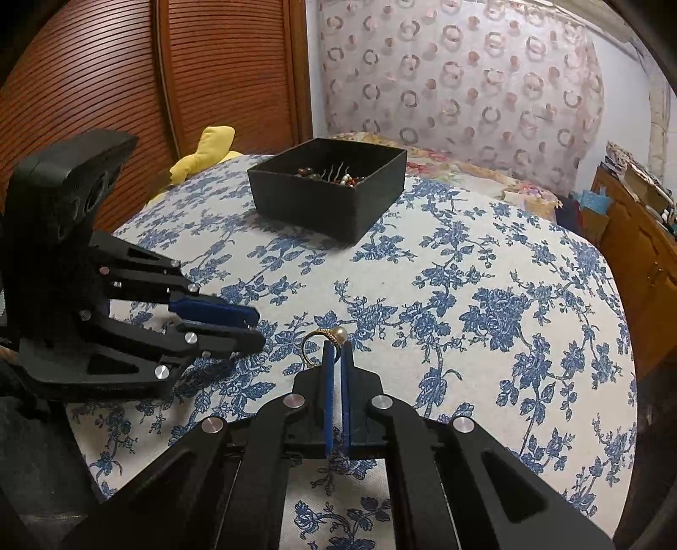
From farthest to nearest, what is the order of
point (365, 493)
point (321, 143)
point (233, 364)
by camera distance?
point (321, 143) > point (233, 364) > point (365, 493)

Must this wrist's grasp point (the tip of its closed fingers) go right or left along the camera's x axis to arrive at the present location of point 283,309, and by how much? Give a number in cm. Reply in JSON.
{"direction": "left", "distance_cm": 3.9}

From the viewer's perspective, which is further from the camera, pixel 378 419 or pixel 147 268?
pixel 147 268

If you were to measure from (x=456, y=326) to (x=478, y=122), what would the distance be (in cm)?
203.3

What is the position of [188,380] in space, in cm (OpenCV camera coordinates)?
(-9.9, 6.3, 14.5)

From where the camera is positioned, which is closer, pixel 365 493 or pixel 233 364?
pixel 365 493

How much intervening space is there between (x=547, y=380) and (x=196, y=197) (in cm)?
46.5

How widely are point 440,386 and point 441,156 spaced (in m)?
1.412

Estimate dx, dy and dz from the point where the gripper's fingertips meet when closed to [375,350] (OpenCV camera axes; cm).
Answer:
(2.3, 0.4, 2.9)

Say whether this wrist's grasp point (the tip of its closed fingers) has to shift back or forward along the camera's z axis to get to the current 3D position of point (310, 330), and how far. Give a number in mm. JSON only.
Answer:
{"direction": "forward", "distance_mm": 42}

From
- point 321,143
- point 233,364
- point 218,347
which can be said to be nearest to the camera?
point 218,347

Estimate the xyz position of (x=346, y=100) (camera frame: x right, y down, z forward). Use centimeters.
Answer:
(8.2, -157.4, 182.1)

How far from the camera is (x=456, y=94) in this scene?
54.64 inches

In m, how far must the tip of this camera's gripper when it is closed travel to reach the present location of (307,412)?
0.053

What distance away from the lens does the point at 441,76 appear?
1342 mm

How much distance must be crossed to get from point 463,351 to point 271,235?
0.200 meters

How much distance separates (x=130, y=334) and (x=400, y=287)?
7.04 inches

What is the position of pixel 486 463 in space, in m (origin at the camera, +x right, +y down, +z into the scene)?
(0.042, 0.050, 0.051)

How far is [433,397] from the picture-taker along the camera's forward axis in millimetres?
133

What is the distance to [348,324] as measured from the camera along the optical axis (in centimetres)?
17.3

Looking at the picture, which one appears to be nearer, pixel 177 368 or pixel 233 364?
pixel 177 368

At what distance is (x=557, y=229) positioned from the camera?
244 mm

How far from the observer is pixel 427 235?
0.782 ft

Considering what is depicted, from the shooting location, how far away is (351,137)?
1.288m

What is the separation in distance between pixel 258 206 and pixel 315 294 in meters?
0.140

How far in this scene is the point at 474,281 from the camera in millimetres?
194

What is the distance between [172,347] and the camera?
0.108 meters
